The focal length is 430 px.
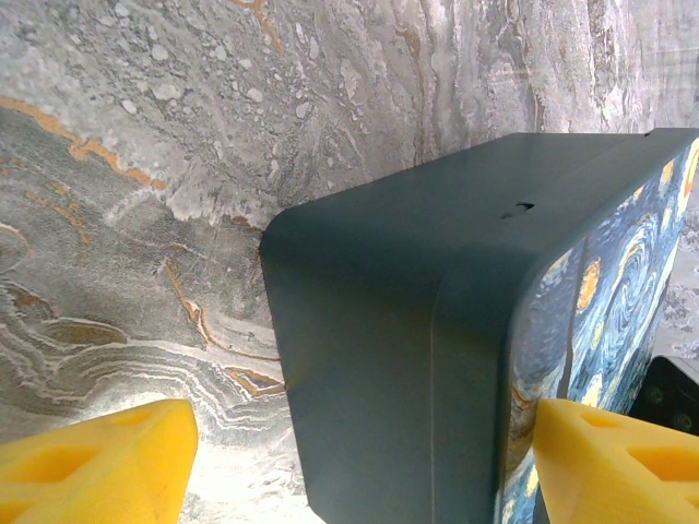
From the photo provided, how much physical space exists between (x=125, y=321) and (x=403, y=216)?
0.068 meters

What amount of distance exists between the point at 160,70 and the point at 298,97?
38 millimetres

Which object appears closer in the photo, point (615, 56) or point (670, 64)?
point (615, 56)

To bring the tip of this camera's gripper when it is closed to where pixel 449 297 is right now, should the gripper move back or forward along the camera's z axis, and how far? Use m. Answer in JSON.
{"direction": "back", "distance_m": 0.022}

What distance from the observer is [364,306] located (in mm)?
85

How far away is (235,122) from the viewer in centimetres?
10.6

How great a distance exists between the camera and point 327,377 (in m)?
0.109

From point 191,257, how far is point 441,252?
62mm

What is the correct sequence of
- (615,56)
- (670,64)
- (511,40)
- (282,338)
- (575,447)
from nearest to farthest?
1. (575,447)
2. (282,338)
3. (511,40)
4. (615,56)
5. (670,64)

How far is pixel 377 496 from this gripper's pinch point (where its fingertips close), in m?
0.034

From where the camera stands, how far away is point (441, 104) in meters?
0.166

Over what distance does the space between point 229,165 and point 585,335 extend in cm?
9.4

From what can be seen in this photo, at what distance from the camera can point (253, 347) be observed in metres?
0.127

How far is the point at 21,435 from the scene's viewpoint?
0.087m

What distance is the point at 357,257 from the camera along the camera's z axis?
0.088 metres

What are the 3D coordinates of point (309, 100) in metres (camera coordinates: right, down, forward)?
(-0.011, -0.045, 0.121)

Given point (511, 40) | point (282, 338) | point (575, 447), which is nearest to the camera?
point (575, 447)

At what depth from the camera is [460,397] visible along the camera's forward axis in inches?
2.89

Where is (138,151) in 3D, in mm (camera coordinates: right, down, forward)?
(-45, -24, 91)

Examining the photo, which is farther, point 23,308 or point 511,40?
point 511,40

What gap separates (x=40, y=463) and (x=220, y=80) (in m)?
0.084

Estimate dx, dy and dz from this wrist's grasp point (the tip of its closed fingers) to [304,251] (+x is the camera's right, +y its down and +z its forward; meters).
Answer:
(-0.012, -0.037, 0.008)

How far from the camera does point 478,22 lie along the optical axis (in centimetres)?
17.2

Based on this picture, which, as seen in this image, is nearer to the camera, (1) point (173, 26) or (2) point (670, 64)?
(1) point (173, 26)

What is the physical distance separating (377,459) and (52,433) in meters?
0.069

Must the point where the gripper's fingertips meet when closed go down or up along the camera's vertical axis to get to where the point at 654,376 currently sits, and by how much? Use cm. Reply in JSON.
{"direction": "down", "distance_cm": 2.3}

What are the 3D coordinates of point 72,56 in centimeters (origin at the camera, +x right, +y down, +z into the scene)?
(-5.1, -3.8, 7.9)
